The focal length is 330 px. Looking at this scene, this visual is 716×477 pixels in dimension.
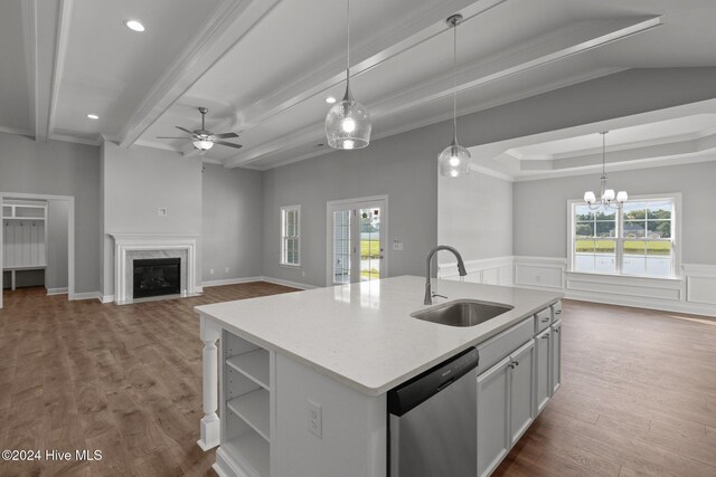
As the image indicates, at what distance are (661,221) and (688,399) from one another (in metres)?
4.66

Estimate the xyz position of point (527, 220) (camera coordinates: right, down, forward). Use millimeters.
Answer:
(3862, -408, 7512)

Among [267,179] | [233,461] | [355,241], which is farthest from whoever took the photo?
[267,179]

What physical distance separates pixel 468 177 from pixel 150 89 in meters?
4.88

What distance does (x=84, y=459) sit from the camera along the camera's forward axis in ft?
6.32

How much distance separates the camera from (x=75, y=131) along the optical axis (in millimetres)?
5980

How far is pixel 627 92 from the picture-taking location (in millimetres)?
3303

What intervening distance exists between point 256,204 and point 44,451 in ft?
23.6

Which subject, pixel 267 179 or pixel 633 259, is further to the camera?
pixel 267 179

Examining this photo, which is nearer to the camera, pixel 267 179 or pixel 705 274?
pixel 705 274

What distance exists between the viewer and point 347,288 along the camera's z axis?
2.68m

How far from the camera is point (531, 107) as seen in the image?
4.00 metres

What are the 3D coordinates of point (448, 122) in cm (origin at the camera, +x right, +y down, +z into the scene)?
(132, -171, 484)

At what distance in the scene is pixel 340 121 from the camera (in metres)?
1.95

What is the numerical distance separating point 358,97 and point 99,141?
5480 millimetres

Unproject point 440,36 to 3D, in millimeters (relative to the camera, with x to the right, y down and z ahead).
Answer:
(750, -1848, 3008)

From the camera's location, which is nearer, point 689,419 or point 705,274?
point 689,419

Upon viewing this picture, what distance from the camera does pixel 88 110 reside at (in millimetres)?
4969

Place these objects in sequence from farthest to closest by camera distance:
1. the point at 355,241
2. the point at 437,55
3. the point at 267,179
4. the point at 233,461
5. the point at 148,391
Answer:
the point at 267,179, the point at 355,241, the point at 437,55, the point at 148,391, the point at 233,461

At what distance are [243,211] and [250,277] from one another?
5.70ft

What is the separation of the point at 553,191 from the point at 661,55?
4689 mm

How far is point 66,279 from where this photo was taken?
716 cm

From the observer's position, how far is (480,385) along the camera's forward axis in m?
1.54
